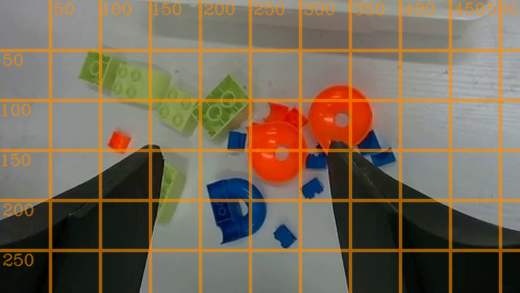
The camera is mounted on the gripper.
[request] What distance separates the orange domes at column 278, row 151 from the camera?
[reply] 32.1 centimeters
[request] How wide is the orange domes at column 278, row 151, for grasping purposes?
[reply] 4.6 centimeters
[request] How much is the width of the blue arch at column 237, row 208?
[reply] 4.2 centimeters
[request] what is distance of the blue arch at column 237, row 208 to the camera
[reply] 33.3 centimeters
